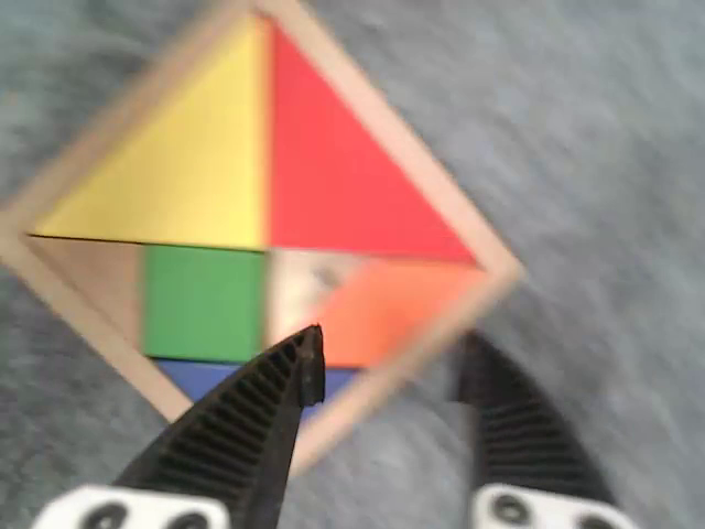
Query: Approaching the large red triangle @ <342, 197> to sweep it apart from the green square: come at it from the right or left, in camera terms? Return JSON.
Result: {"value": "left"}
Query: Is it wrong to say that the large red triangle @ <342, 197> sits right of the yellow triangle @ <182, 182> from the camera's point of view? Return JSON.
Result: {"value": "no"}
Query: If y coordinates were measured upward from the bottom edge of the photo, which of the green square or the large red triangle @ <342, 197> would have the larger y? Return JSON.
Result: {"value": "the large red triangle"}
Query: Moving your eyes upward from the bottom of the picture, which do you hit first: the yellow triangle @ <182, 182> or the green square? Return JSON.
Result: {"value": "the green square"}
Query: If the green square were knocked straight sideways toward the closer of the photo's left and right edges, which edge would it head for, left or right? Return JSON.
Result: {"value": "left"}
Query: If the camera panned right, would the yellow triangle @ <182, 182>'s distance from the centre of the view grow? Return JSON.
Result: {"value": "yes"}
